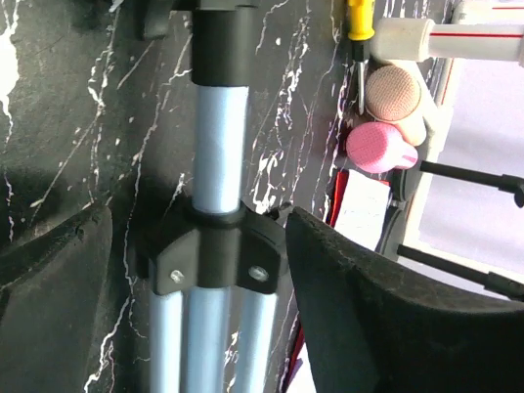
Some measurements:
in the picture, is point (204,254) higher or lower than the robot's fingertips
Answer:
Lower
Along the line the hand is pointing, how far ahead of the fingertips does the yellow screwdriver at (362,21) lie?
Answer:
Approximately 0.199 m
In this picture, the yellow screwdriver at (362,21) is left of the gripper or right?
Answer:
Right
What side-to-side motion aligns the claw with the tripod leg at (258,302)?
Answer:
Right: 0.024 m
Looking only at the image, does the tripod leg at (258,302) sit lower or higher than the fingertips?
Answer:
Lower
